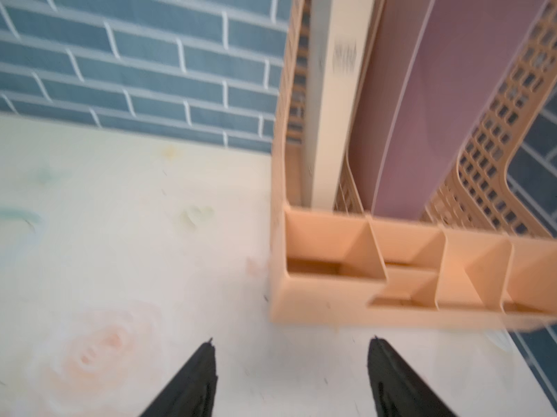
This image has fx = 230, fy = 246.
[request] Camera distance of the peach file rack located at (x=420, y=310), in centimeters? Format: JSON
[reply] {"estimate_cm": 22.1}
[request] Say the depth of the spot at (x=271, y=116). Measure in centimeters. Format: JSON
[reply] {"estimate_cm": 41.8}
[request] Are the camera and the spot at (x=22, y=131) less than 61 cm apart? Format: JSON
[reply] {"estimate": true}
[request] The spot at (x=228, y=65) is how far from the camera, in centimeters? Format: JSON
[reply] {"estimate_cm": 36.9}
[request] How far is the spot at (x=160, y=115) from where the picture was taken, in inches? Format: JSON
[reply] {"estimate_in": 16.6}
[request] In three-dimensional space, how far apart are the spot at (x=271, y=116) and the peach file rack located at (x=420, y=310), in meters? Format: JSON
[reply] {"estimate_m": 0.347}
